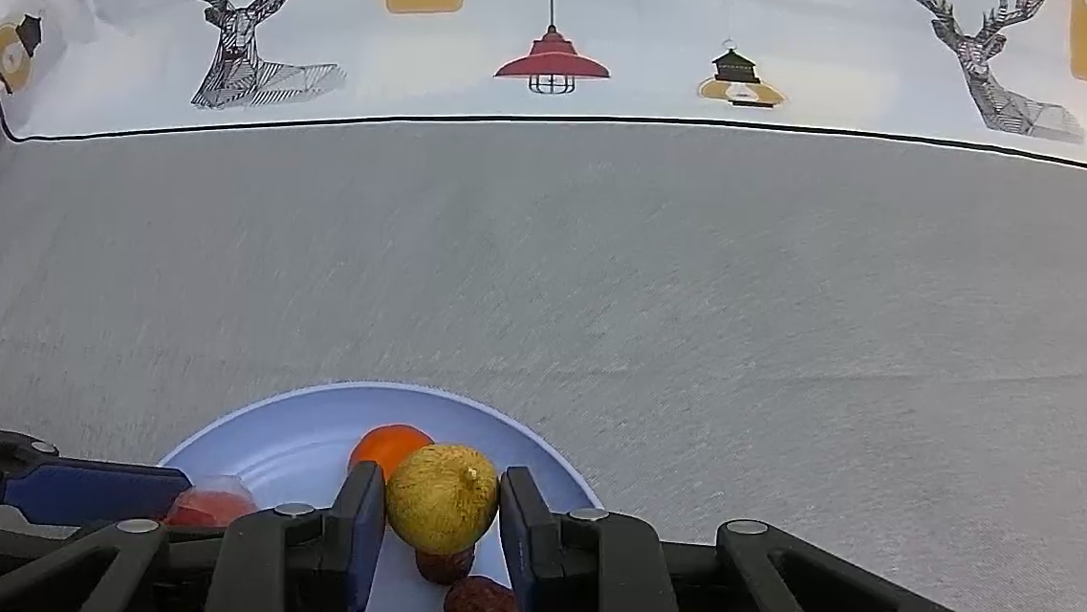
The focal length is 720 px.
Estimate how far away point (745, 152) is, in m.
0.41
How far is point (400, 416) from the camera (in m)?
0.29
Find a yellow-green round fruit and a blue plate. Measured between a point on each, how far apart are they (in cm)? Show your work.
Yellow-green round fruit: at (441, 494), depth ≈ 13.4 cm
Blue plate: at (293, 443), depth ≈ 28.9 cm
Difference across the image ≈ 6.5 cm
Depth difference = 28.9 - 13.4 = 15.5 cm
Total distance = √(difference across the image² + depth difference²) = √(6.5² + 15.5²) = 16.8 cm
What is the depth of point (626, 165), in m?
0.41
